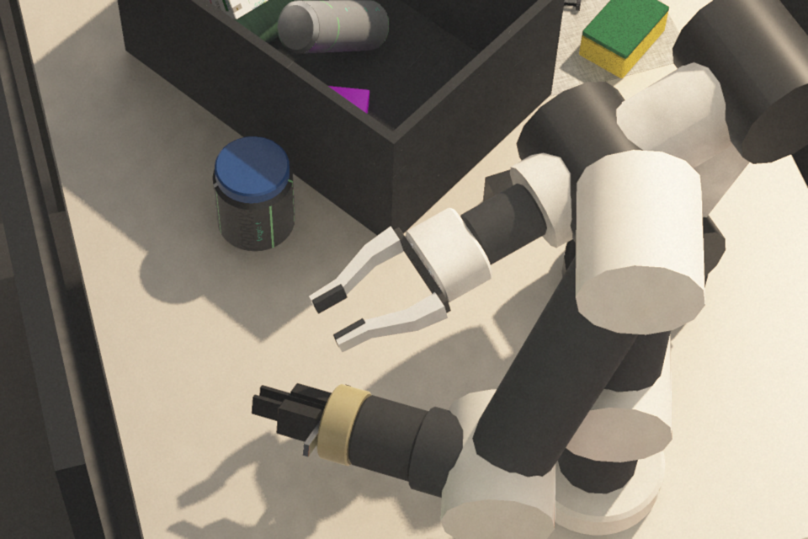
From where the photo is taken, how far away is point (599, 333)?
56.57 inches

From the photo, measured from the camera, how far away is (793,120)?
1630 mm

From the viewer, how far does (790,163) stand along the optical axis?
194.8 centimetres

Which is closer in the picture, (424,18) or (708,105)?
(708,105)

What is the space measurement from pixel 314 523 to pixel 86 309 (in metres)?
1.222

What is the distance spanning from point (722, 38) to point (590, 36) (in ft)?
1.214

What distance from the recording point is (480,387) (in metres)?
1.794

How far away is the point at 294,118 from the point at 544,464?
18.95 inches

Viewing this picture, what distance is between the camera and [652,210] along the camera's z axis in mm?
1379

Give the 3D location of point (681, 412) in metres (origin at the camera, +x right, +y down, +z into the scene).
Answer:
(0.265, 0.136, 1.784)

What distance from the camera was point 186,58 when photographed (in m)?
1.921

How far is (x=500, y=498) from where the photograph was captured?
5.056 ft

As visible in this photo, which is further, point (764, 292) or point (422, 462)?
point (764, 292)

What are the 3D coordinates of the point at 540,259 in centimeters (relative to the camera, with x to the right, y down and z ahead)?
(13.7, -1.0, 187.6)

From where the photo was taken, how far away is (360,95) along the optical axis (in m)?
1.959

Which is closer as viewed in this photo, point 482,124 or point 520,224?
point 520,224

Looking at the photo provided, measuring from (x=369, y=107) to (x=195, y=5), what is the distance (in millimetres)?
237

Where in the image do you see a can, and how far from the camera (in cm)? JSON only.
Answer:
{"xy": [332, 26], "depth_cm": 190.0}
